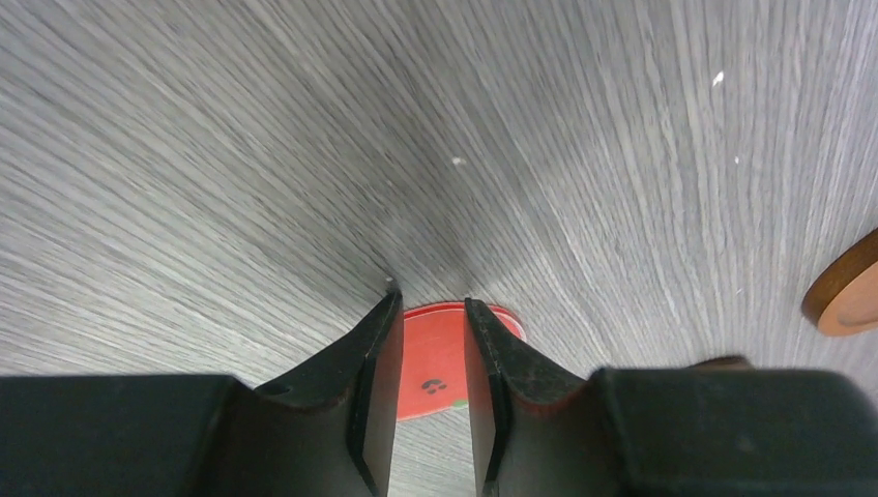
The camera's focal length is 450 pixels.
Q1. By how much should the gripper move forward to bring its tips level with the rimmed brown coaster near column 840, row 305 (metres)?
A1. 0.041 metres

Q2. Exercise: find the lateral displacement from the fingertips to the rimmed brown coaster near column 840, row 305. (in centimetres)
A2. 20.9 centimetres right

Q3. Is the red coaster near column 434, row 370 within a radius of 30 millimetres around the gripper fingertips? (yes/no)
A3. no

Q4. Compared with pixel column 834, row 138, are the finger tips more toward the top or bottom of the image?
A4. bottom

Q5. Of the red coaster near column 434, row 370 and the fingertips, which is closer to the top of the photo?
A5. the fingertips

